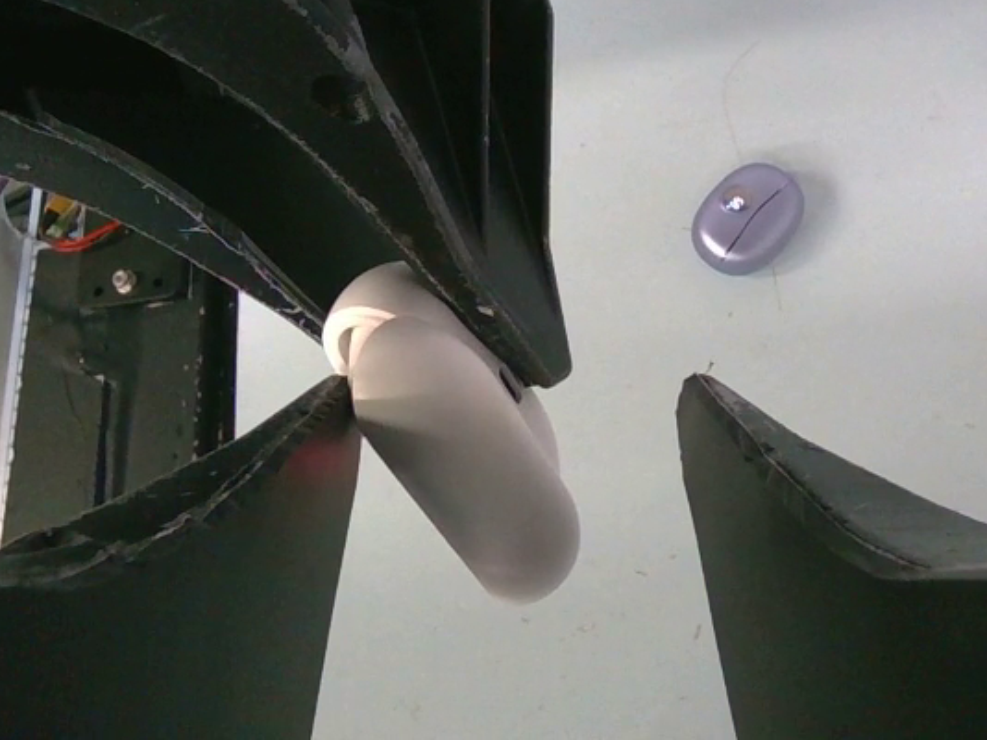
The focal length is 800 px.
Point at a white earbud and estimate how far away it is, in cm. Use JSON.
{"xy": [455, 424], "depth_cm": 12.6}
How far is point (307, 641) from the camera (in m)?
0.112
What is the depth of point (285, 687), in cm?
10.2
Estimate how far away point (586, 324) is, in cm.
43.7
